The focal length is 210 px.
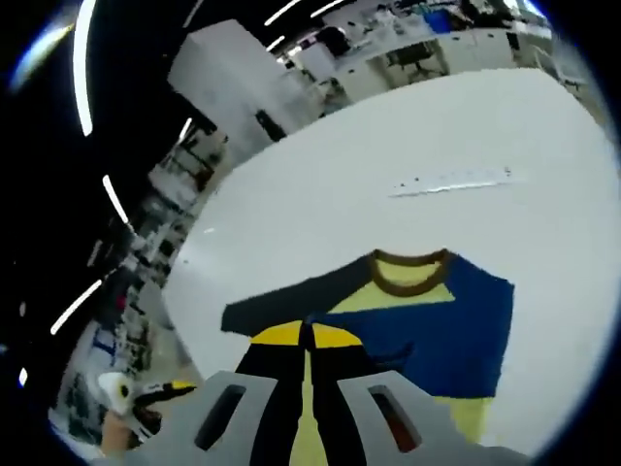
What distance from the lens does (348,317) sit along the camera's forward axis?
309 mm

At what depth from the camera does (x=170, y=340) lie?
1.482 metres

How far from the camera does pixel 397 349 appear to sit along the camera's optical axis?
0.235 meters

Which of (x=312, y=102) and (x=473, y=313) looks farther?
(x=312, y=102)

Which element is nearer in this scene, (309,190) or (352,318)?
(352,318)

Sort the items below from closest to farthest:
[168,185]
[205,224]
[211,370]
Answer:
[211,370], [205,224], [168,185]

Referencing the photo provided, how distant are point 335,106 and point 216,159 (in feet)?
11.982

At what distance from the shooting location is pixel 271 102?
228.1cm

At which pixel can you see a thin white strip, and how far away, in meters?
(452,181), 0.307 meters

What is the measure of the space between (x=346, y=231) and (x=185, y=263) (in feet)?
3.792

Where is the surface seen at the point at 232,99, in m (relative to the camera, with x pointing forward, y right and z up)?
(2.265, -1.027, 1.842)

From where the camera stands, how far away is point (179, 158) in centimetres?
447.9

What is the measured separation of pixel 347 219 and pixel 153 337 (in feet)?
17.097

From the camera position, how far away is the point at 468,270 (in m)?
0.218

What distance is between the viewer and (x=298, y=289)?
0.421 m

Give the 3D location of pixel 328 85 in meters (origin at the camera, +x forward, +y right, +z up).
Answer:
(2.720, 0.347, 2.402)

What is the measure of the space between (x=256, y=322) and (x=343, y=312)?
0.231 m

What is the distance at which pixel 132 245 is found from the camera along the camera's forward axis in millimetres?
3984
